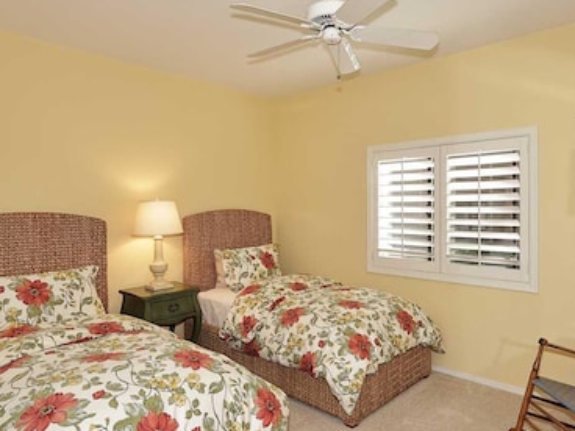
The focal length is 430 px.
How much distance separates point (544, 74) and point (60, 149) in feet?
11.9

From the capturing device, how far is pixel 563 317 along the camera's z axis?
9.39ft

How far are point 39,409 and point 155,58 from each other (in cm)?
280

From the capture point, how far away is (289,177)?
4797mm

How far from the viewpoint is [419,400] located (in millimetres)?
3063

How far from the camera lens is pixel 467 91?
3.29m

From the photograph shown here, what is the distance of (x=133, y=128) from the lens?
3.81 metres

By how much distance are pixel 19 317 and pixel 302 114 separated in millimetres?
3088

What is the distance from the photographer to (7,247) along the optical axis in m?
3.13

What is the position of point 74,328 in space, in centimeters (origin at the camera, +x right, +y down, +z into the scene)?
(-122, 65, 263)

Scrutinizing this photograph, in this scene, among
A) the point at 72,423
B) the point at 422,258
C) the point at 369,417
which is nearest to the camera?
the point at 72,423

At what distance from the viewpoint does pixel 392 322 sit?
3.12 metres

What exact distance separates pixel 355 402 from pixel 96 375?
5.02ft

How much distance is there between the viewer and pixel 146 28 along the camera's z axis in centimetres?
301

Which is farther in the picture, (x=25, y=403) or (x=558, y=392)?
(x=558, y=392)

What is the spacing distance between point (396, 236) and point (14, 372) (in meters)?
2.89

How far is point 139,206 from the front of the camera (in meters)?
3.68

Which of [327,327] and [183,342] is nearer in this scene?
[183,342]

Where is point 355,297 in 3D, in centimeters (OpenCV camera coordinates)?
(54, 63, 331)

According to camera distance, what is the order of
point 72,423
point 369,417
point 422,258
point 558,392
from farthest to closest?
point 422,258
point 369,417
point 558,392
point 72,423

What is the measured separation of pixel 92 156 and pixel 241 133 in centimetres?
156

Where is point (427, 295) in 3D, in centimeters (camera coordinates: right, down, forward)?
(122, 69, 363)

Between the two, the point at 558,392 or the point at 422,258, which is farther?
the point at 422,258
